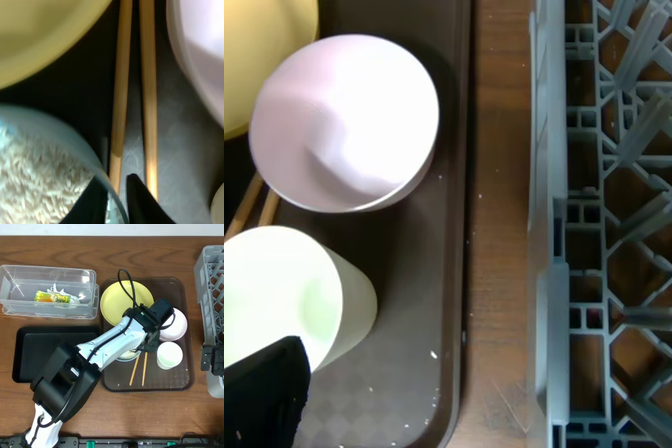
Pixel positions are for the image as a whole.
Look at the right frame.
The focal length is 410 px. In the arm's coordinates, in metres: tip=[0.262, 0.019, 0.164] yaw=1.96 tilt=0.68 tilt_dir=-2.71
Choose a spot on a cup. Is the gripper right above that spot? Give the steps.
Cup: at (268, 310)
Spot straight below the gripper: (509, 343)
Offset right in the picture ≈ -0.134 m
Offset up in the picture ≈ 0.017 m
Picture right, in the arm's axes = (cos(yaw), sin(yaw)) = (cos(1.96), sin(1.96)) = (-0.379, 0.925)
Picture up, in the arm's axes = (-sin(yaw), cos(yaw)) = (-0.925, -0.379)
Move = offset right × picture right + offset up × picture up = -0.134 × (-0.379, 0.925) + 0.017 × (-0.925, -0.379) = (0.035, -0.130) m
New position = tip + move = (0.262, 0.019) + (0.035, -0.130) = (0.297, -0.111) m
Length of the move = √(0.035² + (-0.130)²) = 0.135 m
Lined up (within 0.02 m)? 0.135 ≥ 0.02, so no
